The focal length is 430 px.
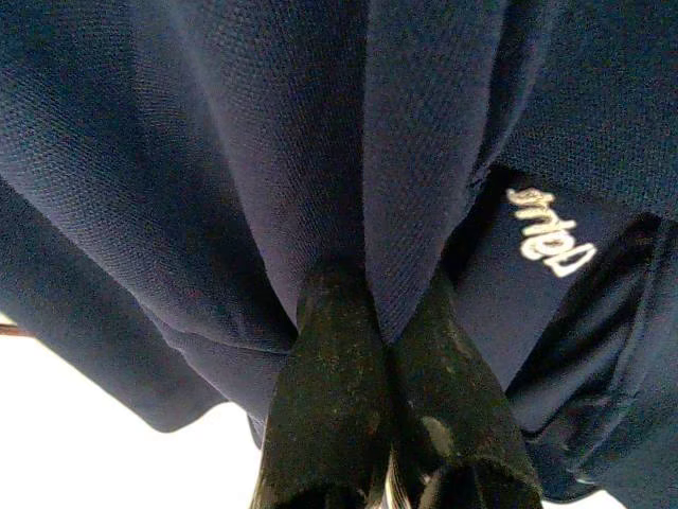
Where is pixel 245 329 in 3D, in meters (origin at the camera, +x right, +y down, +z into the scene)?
(-0.026, 0.020, 0.114)

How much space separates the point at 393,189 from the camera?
0.06 m

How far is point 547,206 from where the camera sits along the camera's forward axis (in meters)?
0.10

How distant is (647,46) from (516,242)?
0.04 metres

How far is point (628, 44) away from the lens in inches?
2.96

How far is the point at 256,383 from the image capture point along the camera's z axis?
12.9cm

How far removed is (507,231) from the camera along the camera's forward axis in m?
0.10

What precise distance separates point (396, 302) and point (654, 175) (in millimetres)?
54

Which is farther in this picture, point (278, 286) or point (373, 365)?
point (278, 286)

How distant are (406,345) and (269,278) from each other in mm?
50

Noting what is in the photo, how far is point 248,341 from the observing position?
116mm

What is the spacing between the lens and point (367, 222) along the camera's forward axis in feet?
0.22

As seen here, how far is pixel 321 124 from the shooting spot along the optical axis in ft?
0.24

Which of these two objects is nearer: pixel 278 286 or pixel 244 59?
pixel 244 59

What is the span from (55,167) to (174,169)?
22 millimetres

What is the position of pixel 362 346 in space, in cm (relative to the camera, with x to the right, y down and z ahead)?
(0.3, 1.4, 6.3)

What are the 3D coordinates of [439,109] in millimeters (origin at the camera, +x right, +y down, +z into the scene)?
(13, -19, 57)

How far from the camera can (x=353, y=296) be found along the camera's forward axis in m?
0.07

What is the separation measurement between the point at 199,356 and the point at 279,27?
100mm

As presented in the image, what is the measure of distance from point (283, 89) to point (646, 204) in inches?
2.71
